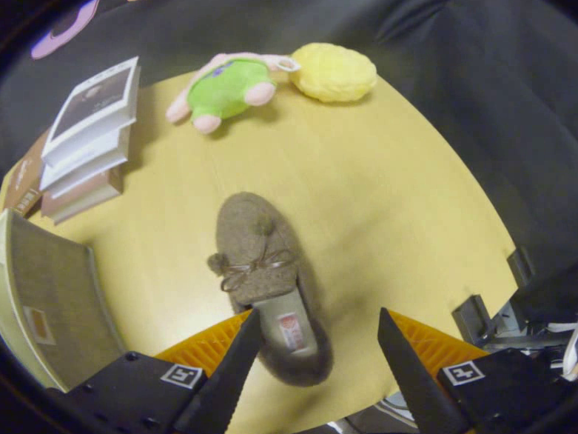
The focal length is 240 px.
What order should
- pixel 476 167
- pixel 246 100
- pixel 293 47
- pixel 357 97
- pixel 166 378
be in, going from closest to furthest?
pixel 166 378, pixel 246 100, pixel 357 97, pixel 293 47, pixel 476 167

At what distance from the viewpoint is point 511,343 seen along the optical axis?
56.0 cm

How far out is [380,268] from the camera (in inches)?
11.02

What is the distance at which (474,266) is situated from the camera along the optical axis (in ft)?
0.918

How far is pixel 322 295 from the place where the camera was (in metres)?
0.265

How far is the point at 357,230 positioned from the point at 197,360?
10.20 inches

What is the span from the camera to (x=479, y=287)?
0.264m

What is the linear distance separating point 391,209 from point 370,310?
16.0 centimetres

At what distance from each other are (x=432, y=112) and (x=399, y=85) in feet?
0.687

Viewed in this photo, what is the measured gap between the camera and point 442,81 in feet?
2.126

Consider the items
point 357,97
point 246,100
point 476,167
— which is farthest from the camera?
point 476,167

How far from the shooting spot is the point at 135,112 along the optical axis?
283 mm

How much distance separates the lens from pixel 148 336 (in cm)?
23.1

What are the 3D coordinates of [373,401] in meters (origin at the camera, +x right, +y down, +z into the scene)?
(0.091, 0.261, 0.200)

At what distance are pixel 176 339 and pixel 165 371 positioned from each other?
0.213m

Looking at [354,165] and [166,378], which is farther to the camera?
[354,165]

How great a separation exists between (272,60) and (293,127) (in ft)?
0.489

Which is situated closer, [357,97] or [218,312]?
[218,312]

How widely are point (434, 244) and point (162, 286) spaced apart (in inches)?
14.49

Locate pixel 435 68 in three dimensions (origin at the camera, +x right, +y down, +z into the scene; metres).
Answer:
(0.530, -0.675, 0.636)

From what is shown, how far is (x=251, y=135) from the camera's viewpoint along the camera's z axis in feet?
1.213

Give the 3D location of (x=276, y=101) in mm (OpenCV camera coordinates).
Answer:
(-32, -251, 413)

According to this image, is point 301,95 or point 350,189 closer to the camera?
point 350,189
